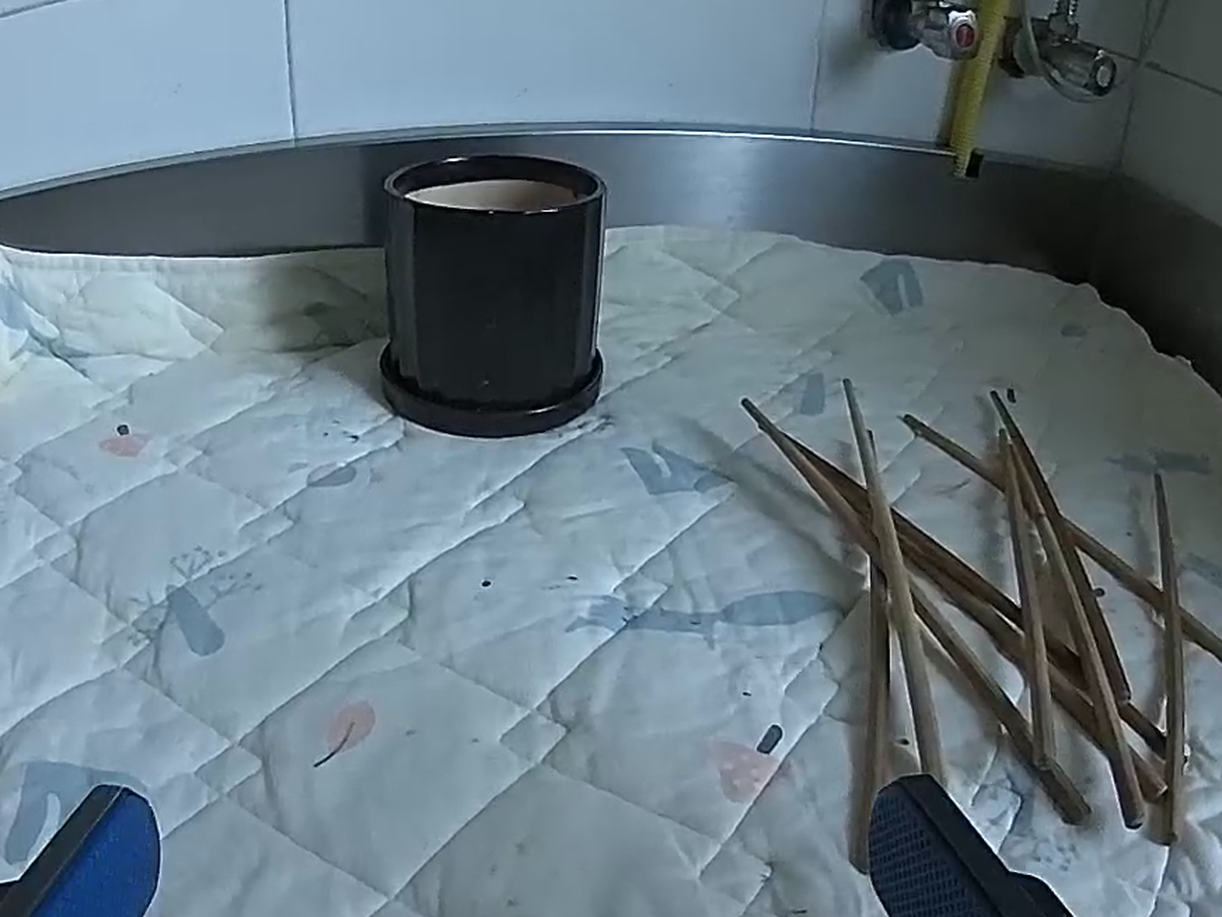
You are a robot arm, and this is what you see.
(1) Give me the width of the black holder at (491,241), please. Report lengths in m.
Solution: About 0.098 m across.
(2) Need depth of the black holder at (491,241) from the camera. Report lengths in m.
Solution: Approximately 0.352 m.
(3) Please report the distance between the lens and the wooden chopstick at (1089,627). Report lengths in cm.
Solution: Maybe 28.6 cm.
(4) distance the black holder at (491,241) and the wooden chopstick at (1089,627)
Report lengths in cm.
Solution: Close to 29.5 cm.
